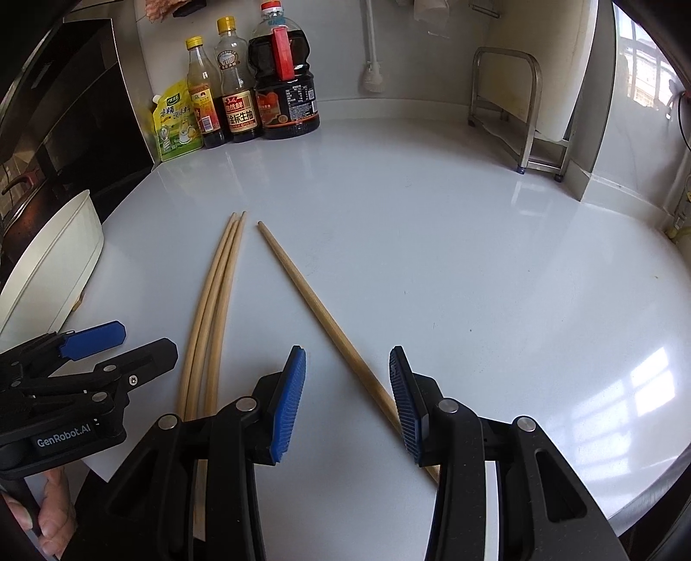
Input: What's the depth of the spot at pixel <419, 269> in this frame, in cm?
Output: 17.8
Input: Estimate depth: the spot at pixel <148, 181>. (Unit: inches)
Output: 15.0
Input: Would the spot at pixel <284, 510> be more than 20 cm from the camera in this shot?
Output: no
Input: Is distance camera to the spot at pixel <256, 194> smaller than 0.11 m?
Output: no
